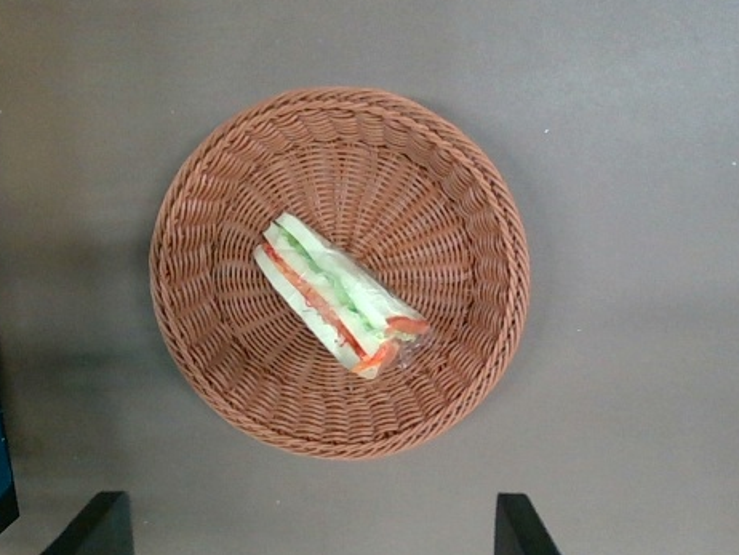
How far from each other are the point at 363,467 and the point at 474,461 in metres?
0.102

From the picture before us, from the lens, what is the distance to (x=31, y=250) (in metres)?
0.540

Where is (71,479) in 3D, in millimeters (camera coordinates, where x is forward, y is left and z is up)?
(589, 290, -196)

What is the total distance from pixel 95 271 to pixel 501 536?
49.0 centimetres

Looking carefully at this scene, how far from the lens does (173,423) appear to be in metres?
0.570

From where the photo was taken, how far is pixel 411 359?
0.529 metres

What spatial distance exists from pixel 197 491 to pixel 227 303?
19.7 centimetres

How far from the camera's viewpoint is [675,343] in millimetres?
530

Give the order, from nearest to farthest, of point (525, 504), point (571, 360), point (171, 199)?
point (525, 504) → point (171, 199) → point (571, 360)

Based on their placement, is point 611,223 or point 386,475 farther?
point 386,475

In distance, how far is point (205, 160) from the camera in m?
0.464

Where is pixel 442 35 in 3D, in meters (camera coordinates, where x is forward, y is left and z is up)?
(0.486, -0.056, 0.186)

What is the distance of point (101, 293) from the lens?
546 mm

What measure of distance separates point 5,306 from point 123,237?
133 millimetres

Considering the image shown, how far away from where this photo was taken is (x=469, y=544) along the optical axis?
58.4cm

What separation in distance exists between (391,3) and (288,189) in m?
0.162

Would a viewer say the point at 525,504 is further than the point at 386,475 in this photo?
No

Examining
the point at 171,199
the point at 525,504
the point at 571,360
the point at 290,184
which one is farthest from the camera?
the point at 571,360

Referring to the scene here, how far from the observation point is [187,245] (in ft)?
1.632

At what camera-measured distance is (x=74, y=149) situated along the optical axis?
0.519 m

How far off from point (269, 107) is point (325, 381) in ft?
0.766

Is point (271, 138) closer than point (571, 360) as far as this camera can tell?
Yes

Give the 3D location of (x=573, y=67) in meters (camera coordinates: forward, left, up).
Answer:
(0.486, -0.157, 0.161)
